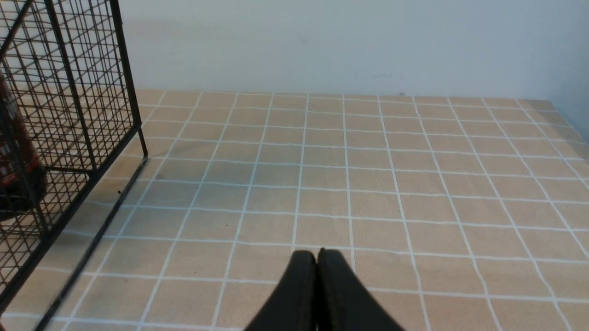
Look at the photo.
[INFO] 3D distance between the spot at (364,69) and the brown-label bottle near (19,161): 43.3 cm
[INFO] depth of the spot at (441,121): 54.1 cm
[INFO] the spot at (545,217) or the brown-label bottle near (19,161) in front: the brown-label bottle near (19,161)
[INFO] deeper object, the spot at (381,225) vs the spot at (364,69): the spot at (364,69)
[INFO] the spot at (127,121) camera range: 44.9 cm
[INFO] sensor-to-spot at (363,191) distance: 41.7 cm
